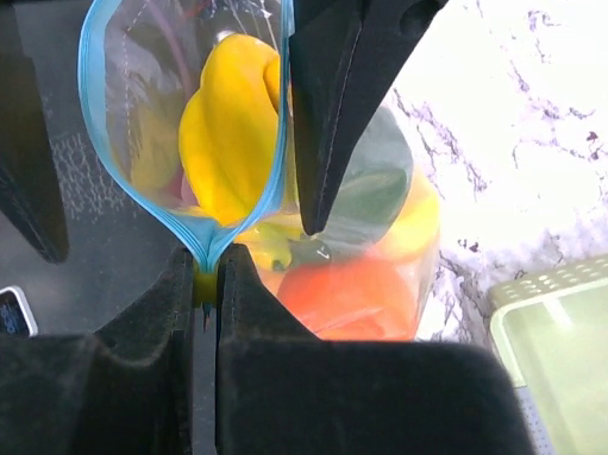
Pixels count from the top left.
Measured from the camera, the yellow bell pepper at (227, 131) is 20.5 cm away.
